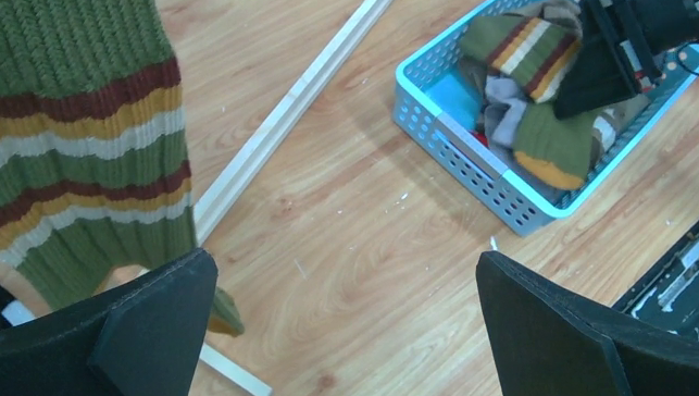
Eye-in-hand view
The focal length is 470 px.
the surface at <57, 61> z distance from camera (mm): 110
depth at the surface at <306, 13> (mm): 583
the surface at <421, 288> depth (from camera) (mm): 451
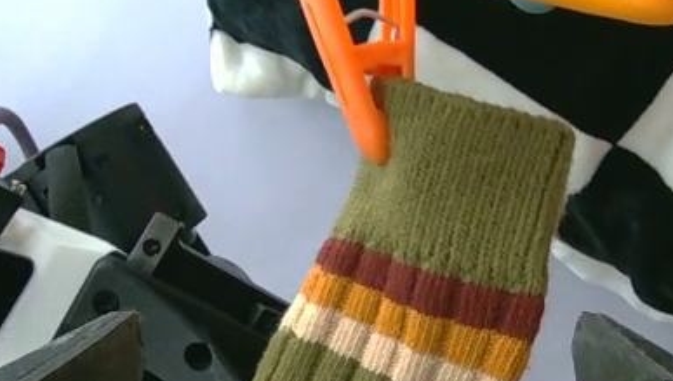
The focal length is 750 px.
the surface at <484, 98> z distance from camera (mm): 409
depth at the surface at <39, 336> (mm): 244
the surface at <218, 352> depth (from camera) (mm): 220
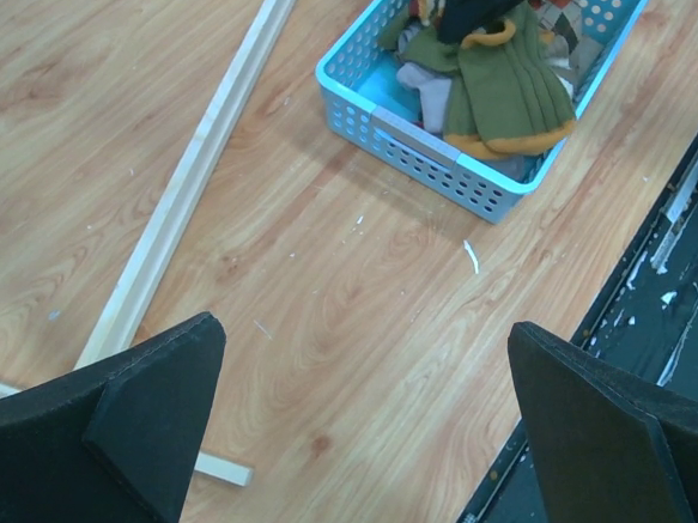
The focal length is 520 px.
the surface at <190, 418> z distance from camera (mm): 130
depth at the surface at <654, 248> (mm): 477
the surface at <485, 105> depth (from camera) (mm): 444
